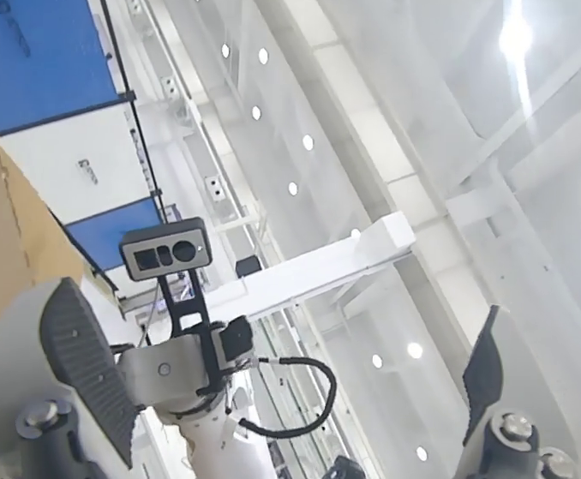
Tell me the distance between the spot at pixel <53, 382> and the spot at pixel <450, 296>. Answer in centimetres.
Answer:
Straight line: 532.5cm.
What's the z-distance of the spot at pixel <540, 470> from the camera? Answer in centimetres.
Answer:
Maybe 7.1cm.
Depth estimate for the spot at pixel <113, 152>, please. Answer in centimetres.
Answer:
349.3cm, roughly.
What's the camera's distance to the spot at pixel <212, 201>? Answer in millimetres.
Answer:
It's roughly 6623mm from the lens.
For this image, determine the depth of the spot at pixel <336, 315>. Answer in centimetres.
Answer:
Roughly 719.9cm.
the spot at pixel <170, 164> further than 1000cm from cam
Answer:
no
